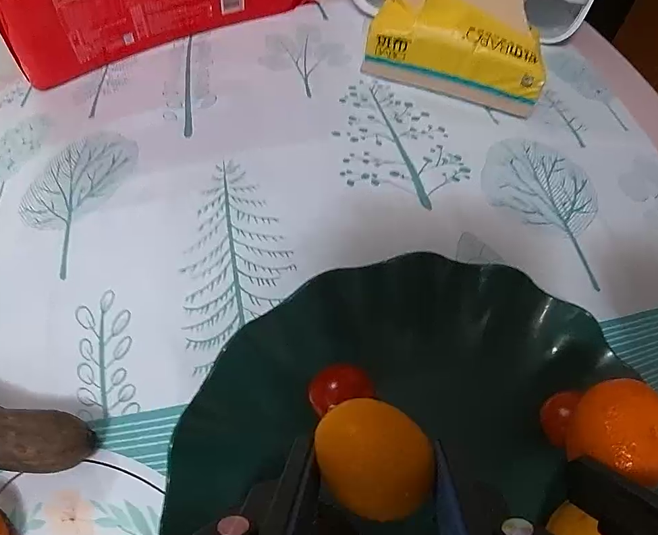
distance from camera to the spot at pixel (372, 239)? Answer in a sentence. The depth is 0.225 meters.
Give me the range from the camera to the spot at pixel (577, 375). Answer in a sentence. It's 0.174 meters away.
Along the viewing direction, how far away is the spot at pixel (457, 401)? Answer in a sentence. I'd say 0.176 meters.
